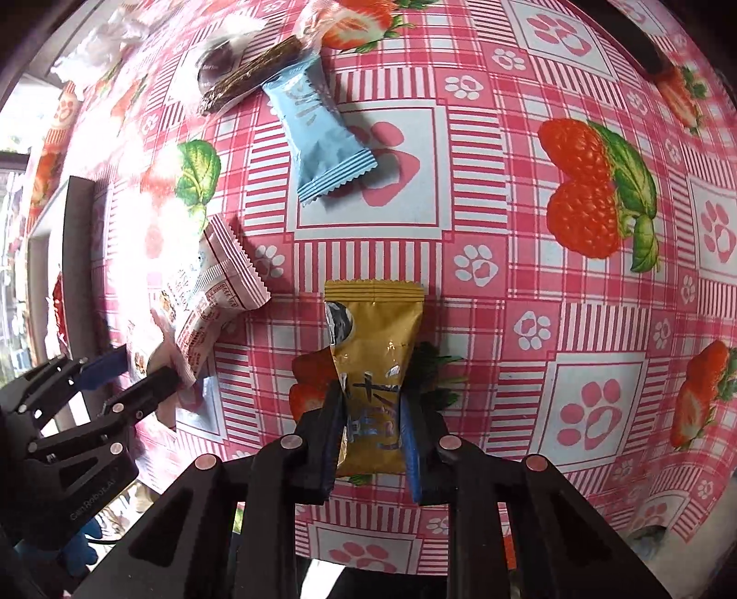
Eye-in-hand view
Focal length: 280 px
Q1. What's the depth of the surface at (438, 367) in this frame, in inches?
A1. around 6.3 in

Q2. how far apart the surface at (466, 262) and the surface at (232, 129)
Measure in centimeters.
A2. around 19.6 cm

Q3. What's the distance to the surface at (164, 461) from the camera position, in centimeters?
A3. around 22.6 cm

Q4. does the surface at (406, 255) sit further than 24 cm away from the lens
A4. no

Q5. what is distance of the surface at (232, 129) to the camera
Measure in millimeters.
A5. around 165 mm

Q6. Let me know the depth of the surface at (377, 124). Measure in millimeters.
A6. around 149 mm

